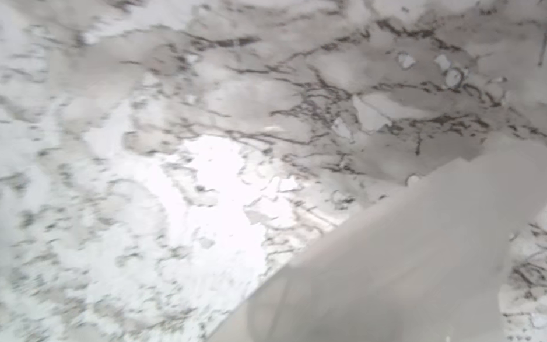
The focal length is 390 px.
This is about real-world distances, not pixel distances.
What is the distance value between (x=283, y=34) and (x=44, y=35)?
77 mm

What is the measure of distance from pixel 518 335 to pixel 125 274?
0.488 ft

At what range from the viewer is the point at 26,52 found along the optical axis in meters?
0.135

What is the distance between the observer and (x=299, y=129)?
12.2 cm

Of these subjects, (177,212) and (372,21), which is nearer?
(372,21)

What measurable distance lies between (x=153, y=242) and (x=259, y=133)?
0.199 ft

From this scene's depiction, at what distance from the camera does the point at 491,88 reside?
4.05 inches

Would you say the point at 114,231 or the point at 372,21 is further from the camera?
the point at 114,231

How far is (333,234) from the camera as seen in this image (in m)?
0.131

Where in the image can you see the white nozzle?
(377, 278)

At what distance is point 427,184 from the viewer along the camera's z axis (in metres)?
0.118

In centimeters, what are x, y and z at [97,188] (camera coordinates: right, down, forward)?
(-6.2, 0.6, 15.0)

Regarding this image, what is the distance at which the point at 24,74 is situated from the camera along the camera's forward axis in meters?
0.139

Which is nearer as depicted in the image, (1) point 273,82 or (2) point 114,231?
(1) point 273,82

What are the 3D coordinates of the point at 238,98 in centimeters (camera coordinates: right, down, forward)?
(-1.0, -2.1, 12.3)

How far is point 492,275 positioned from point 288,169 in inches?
2.98

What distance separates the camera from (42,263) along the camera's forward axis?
17.1 centimetres

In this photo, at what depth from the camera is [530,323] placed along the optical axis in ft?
0.421
